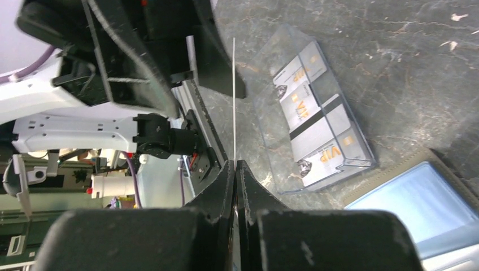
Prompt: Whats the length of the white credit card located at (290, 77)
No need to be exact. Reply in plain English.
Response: The longest visible dimension of the white credit card located at (290, 77) is 0.09 m.

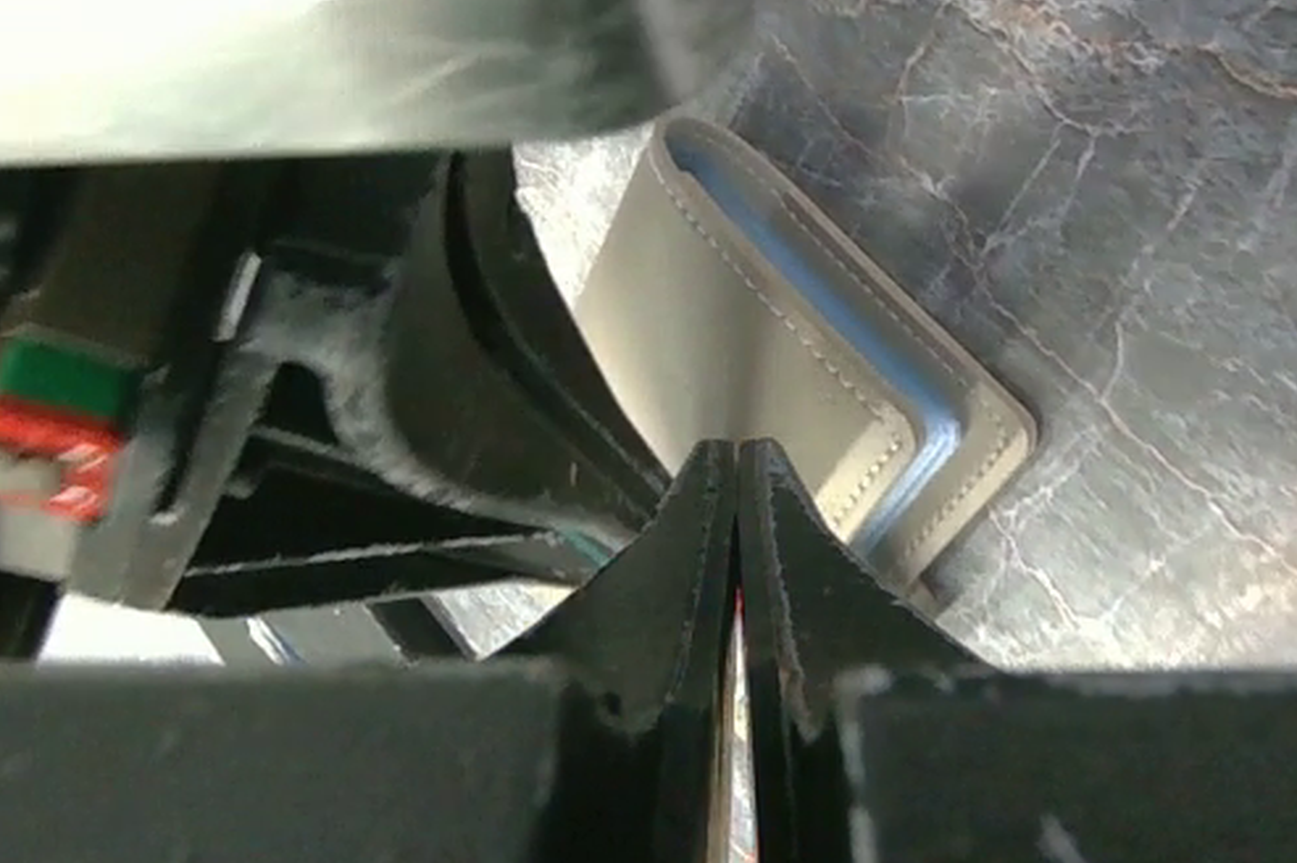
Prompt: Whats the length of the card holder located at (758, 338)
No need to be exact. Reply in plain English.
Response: The longest visible dimension of the card holder located at (758, 338) is 0.08 m.

